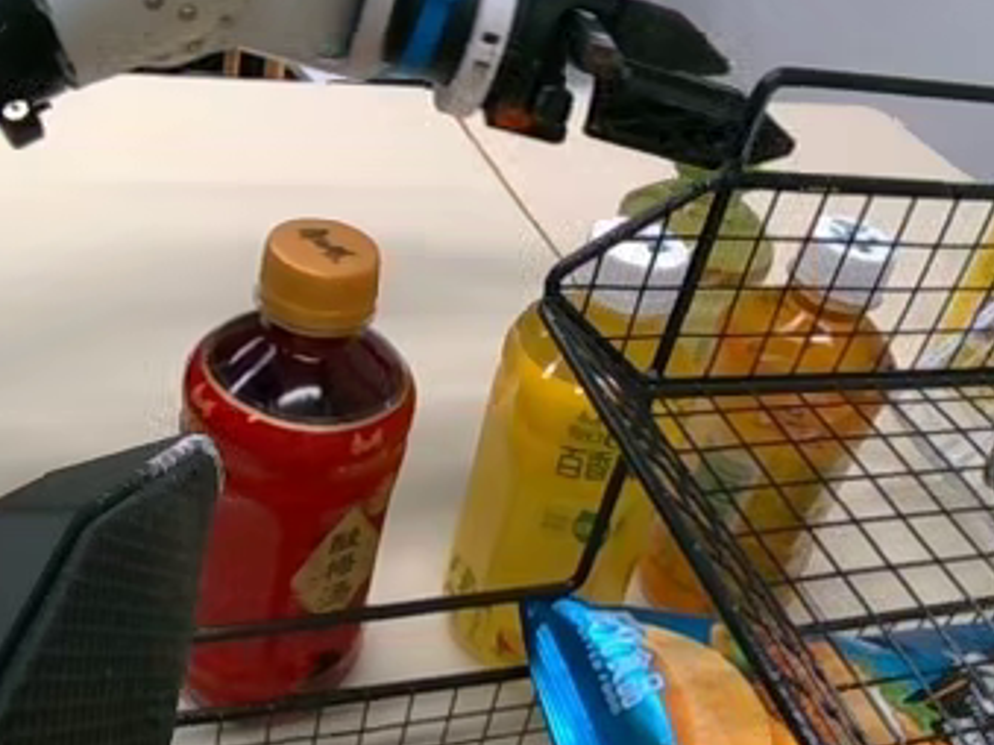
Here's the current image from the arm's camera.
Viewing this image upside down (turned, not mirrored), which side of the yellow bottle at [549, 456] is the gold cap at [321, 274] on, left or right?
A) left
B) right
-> B)
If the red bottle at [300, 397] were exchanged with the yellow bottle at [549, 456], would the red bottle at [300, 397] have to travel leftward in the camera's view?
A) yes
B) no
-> B)
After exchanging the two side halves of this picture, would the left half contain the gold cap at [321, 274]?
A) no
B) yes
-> A)
